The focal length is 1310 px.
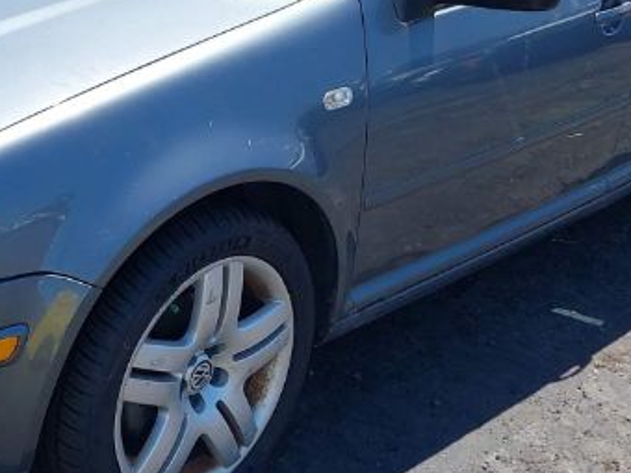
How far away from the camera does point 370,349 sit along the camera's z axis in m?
3.84

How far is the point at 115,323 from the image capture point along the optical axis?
254 cm

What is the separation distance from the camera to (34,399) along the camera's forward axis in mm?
2442

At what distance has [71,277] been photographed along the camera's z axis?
240 centimetres

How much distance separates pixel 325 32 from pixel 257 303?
0.62 metres

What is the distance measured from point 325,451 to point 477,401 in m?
0.52

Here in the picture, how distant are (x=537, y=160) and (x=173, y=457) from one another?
4.54 ft

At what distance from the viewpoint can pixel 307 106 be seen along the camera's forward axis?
2833mm

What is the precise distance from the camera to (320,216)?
9.75ft

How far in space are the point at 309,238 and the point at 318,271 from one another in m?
0.11

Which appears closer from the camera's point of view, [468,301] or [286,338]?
[286,338]

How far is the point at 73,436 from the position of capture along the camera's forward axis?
2577 mm

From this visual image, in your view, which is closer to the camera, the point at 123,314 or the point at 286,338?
the point at 123,314

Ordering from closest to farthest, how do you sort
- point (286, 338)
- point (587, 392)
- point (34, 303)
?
point (34, 303), point (286, 338), point (587, 392)

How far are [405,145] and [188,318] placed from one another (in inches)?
27.5

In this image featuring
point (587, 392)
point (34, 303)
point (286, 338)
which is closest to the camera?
point (34, 303)

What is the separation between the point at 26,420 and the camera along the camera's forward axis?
2.46m

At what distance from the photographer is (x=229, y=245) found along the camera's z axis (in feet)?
8.96

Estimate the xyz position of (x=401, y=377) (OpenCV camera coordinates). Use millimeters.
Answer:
(230, 382, 3708)

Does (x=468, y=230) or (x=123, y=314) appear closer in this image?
(x=123, y=314)

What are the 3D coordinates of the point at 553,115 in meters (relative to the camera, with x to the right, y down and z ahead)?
(0.64, -0.33, 3.62)

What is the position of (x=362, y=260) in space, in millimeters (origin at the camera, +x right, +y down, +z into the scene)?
(109, 55, 3174)

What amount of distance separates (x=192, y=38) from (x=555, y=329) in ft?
5.96
